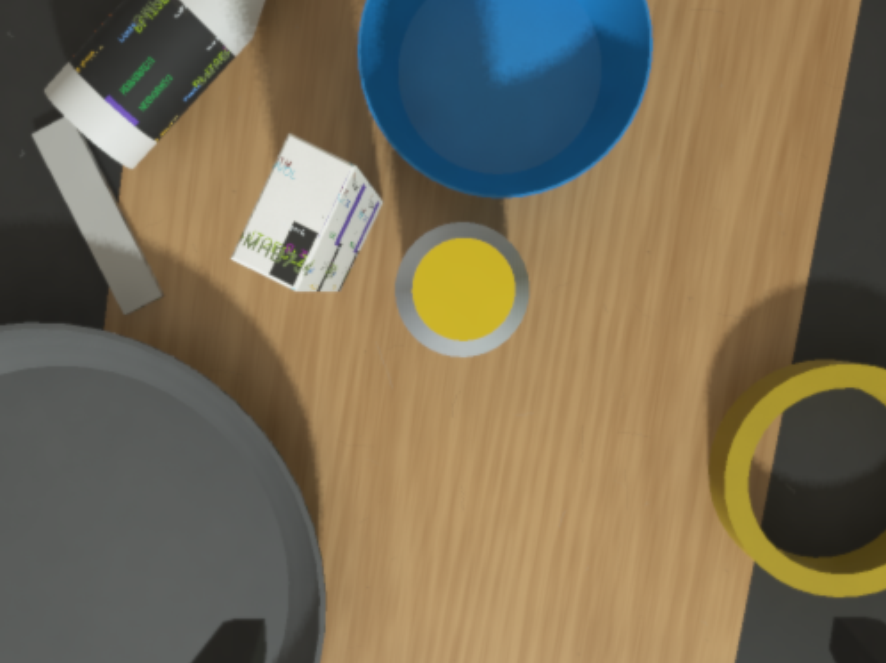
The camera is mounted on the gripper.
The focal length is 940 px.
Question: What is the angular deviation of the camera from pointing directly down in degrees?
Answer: 2

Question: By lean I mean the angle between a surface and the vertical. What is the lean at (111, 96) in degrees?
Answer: 74

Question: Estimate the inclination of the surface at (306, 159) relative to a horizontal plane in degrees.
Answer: 0

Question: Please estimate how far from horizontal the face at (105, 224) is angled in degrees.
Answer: 0

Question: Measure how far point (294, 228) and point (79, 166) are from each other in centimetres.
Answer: 16.0

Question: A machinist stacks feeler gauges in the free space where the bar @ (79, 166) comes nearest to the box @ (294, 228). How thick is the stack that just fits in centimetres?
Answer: 5.7

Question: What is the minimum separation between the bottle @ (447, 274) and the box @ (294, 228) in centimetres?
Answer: 2.3

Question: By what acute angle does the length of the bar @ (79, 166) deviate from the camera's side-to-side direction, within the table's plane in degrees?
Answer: 64

